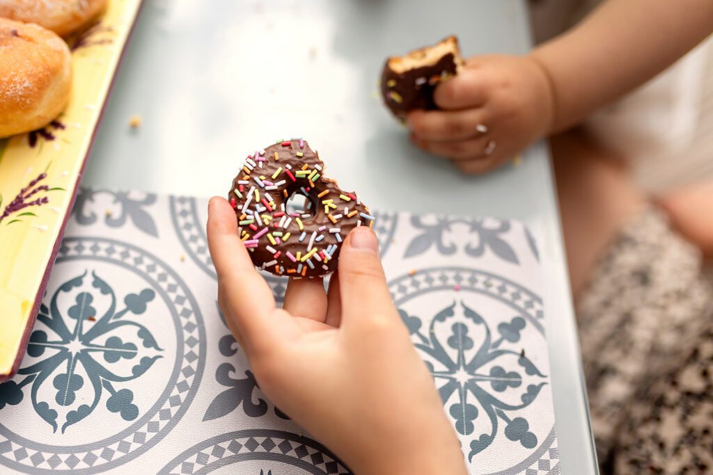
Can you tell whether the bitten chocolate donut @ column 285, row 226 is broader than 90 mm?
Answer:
No
